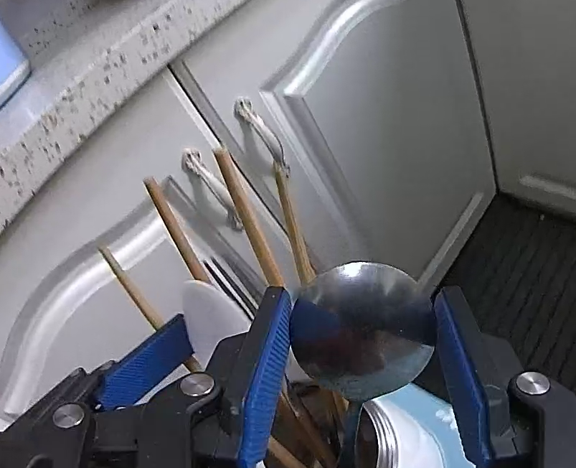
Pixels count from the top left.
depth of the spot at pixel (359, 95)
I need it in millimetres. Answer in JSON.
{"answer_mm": 507}
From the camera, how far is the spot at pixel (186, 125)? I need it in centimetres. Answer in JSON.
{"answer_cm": 37.9}
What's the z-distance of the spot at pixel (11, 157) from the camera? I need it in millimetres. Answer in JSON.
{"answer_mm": 260}
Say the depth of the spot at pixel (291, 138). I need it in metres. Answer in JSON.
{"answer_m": 0.464}
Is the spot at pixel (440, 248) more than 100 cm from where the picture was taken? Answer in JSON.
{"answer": false}
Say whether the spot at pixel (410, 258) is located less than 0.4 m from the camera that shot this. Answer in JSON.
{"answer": false}
